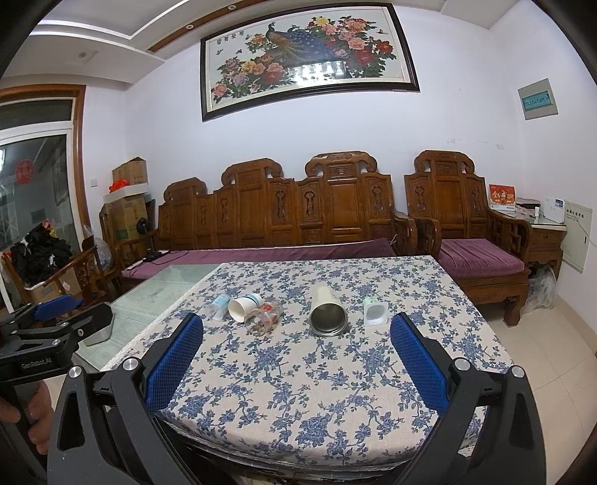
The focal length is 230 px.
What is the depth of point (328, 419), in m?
0.306
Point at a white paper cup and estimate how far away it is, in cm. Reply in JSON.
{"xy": [239, 307], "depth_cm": 61.2}
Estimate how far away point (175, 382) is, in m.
0.076
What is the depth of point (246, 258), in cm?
150.3
